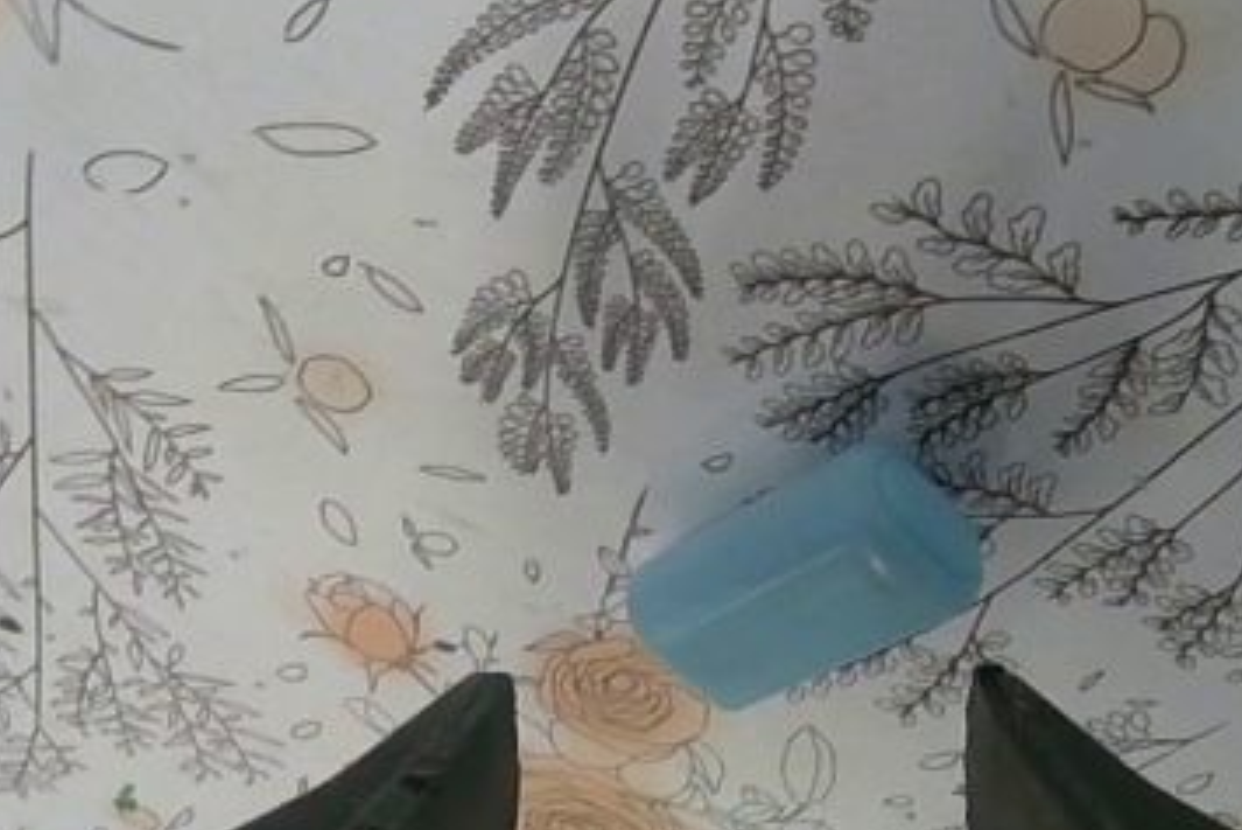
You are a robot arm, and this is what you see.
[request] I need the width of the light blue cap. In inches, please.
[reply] 0.9
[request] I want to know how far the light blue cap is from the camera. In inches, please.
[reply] 5.9
